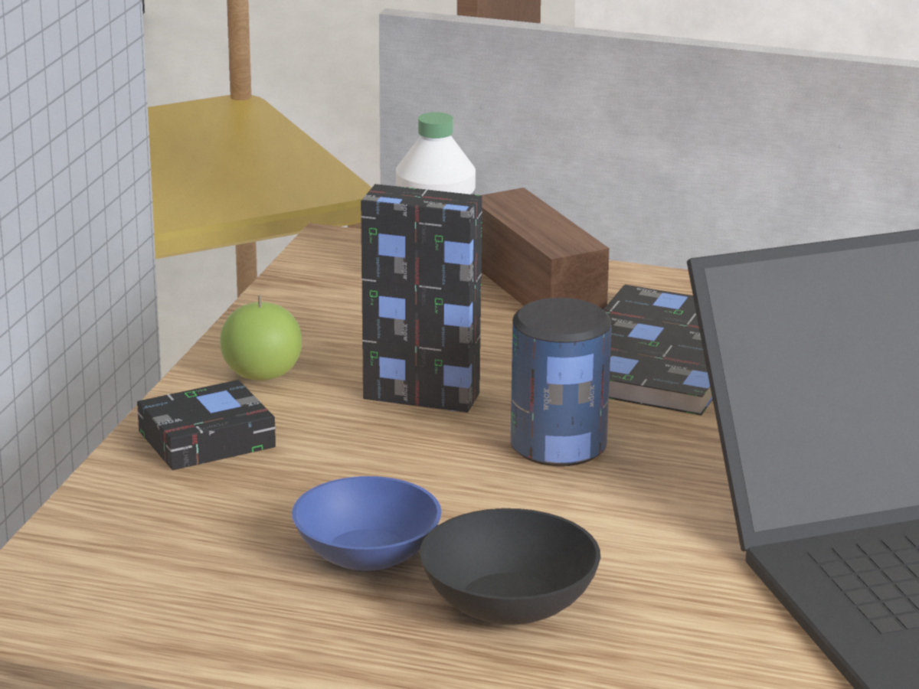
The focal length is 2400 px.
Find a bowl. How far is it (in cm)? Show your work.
Pixel: (510, 563)
Endpoints: (423, 566), (597, 566)
Size in pixels = 597 - 423 = 174 px
Actual size ~ 11.7 cm
Depth = focal length * actual size / size in pixels = 2400 * 11.7 / 174 = 161.4 cm
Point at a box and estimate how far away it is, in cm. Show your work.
Pixel: (421, 297)
Endpoints: (419, 406), (421, 189)
Size in pixels = sqrt((421 - 419)**2 + (406 - 189)**2) = 217 px
Actual size ~ 17.5 cm
Depth = focal length * actual size / size in pixels = 2400 * 17.5 / 217 = 193.5 cm
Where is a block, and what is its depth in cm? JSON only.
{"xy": [540, 251], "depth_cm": 202.8}
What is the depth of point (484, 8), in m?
3.832
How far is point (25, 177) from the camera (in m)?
2.027
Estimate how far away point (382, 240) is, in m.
1.847
